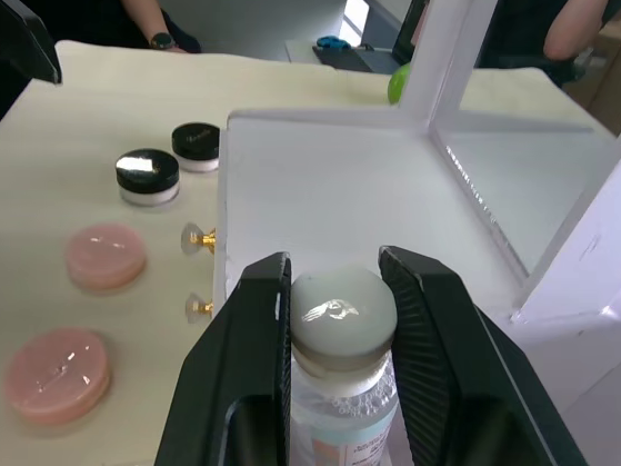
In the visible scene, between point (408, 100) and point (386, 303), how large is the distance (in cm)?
20.6

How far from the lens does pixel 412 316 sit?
0.253 ft

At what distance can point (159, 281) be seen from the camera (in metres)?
0.307

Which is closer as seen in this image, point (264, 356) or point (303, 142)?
point (264, 356)

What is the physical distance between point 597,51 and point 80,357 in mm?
1067

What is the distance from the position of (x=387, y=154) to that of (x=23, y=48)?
0.211 metres

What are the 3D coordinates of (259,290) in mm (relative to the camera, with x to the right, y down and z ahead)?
(-9, 10, 77)

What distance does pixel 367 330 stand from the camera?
0.081 meters

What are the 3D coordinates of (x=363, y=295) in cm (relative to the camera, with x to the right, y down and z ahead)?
(1.0, 1.2, 8.6)

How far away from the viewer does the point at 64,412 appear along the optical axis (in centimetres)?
22.5

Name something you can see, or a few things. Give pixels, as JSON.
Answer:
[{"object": "small clear white-capped bottle", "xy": [341, 383]}]

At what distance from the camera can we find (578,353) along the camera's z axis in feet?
0.550

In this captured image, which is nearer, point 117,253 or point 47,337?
point 47,337

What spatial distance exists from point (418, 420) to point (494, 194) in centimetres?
18.0

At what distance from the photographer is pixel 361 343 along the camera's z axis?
79mm

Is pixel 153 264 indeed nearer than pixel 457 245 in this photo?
No

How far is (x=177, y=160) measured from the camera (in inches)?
15.18

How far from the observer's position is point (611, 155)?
120 millimetres
